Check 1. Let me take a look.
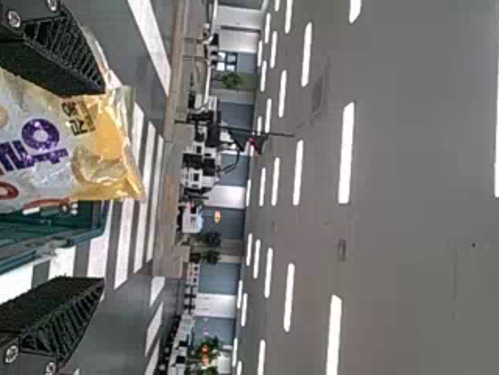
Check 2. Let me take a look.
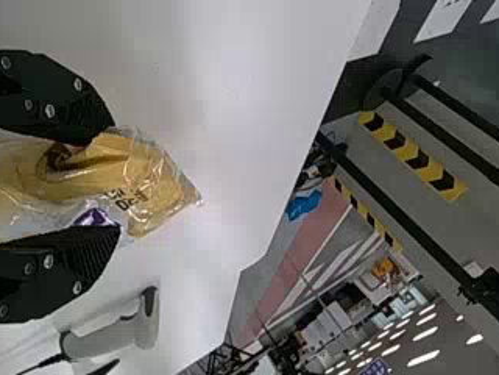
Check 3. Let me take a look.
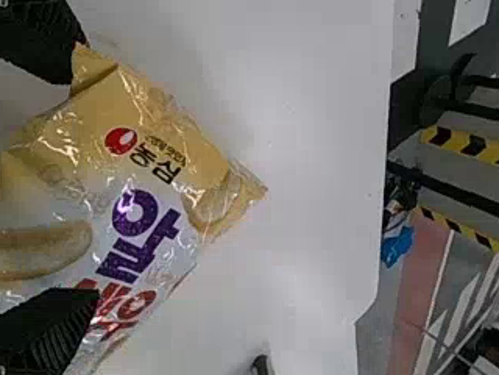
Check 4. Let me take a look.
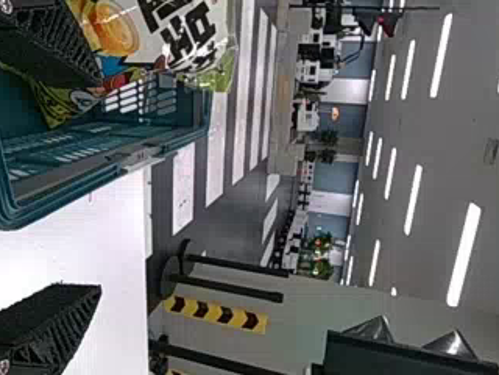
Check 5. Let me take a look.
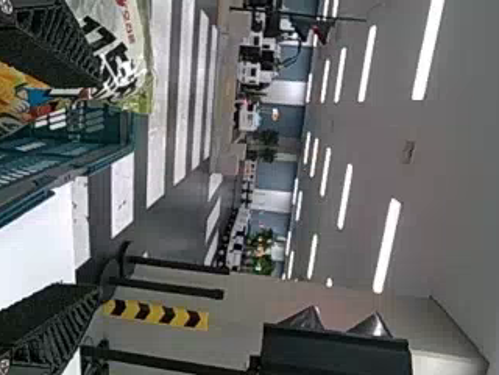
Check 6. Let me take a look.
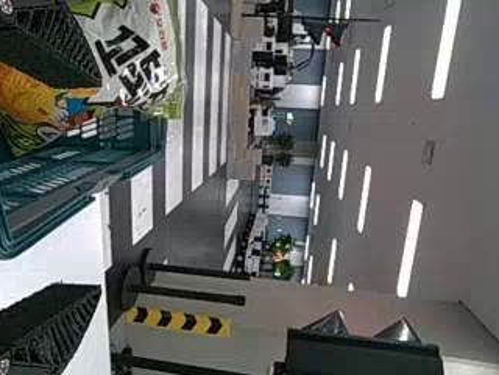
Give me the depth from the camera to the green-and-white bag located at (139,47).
Around 0.32 m.

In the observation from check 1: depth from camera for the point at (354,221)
Around 3.97 m.

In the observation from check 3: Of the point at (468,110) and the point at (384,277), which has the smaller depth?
The point at (468,110).

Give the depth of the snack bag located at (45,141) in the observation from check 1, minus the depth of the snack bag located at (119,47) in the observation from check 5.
-0.06 m.

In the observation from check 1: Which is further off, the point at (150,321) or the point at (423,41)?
The point at (150,321).

